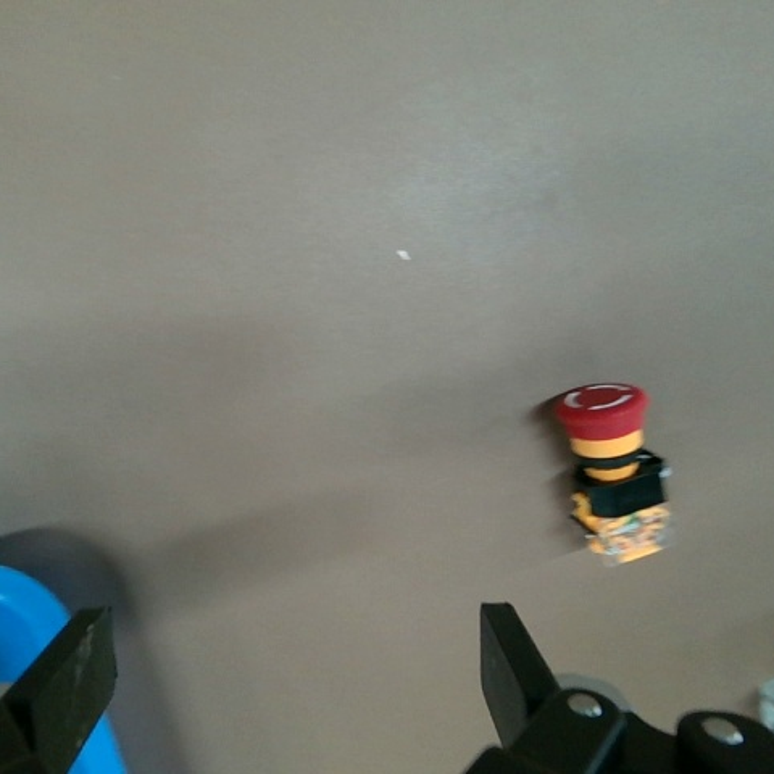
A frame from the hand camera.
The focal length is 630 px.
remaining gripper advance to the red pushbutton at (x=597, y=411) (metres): 0.115
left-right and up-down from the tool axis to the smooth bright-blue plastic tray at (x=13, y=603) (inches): 4.6 to the left; 1.4 down
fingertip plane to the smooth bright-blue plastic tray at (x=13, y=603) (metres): 0.081
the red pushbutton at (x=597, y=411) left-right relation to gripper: right
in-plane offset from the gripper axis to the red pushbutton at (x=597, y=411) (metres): 0.127 to the right; 0.037 up
